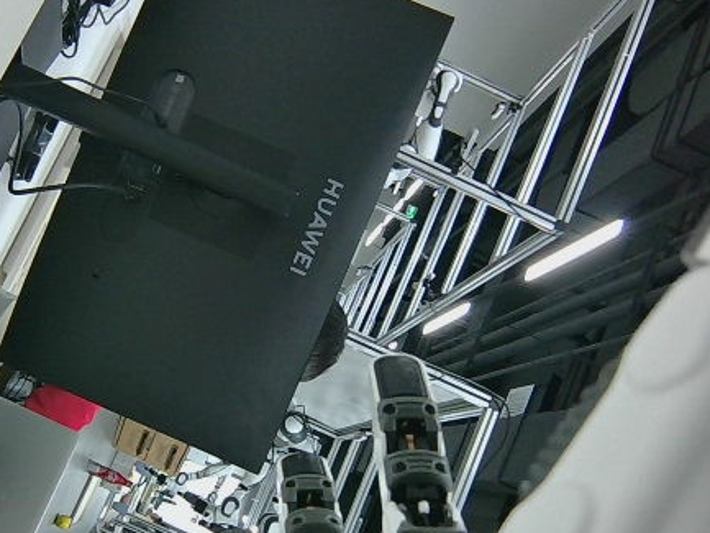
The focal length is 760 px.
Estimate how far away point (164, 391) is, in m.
0.807
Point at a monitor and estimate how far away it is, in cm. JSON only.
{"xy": [177, 297], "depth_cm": 80.3}
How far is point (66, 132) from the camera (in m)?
1.026
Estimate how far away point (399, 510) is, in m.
0.211
